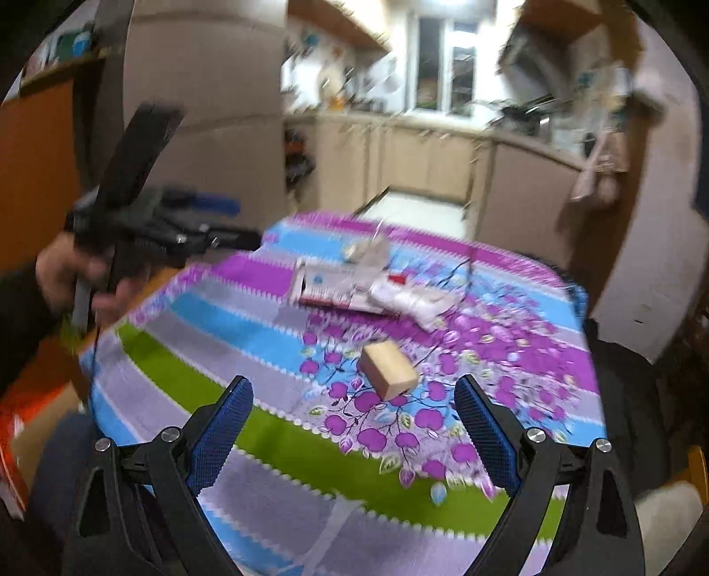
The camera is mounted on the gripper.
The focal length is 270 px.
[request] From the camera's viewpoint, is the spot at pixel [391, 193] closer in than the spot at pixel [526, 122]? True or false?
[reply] False
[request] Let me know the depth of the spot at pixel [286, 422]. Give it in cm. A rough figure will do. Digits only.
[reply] 23
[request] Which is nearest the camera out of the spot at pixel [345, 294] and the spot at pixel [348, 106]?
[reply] spot at pixel [345, 294]
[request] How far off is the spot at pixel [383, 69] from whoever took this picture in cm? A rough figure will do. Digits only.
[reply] 213
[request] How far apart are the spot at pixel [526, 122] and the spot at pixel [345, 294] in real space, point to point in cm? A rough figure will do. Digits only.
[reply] 146
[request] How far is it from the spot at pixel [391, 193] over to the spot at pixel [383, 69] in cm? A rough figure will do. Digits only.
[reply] 150
